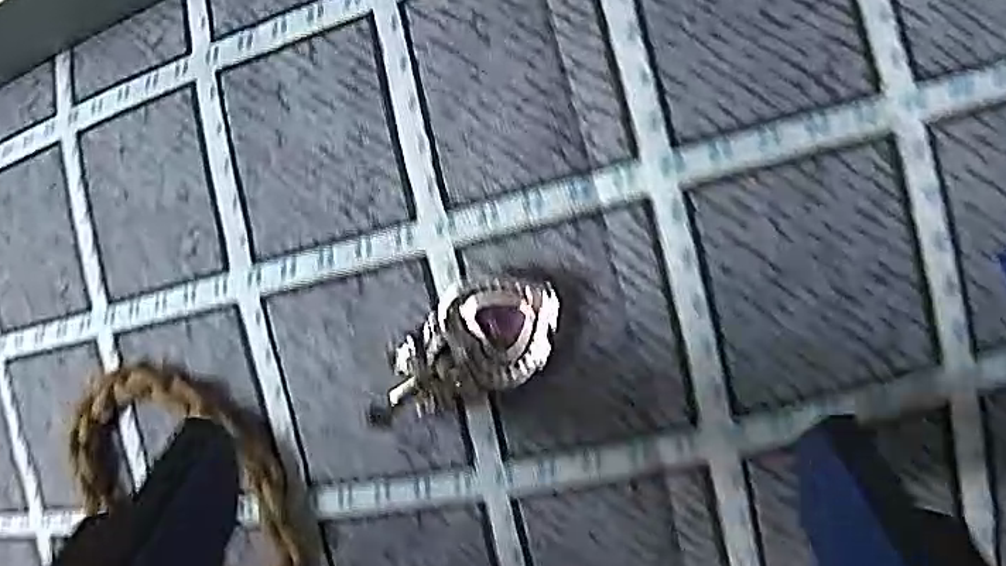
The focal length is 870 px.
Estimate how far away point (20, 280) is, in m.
0.171
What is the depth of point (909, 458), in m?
0.121
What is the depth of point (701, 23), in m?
0.129
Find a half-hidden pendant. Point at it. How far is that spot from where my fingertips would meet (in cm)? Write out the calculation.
Where the fingertips would meet: at (523, 444), depth ≈ 12.9 cm
Half-hidden pendant: at (486, 339), depth ≈ 13.9 cm
Forward = object depth − fingertip depth = 13.9 − 12.9 = 1.0 cm
Right of the fingertips ≈ -0.6 cm
Down from the fingertips ≈ -1.5 cm
Total distance = √(forward² + right² + down²) = √(1.0² + (-0.6)² + (-1.5)²) = 1.9 cm
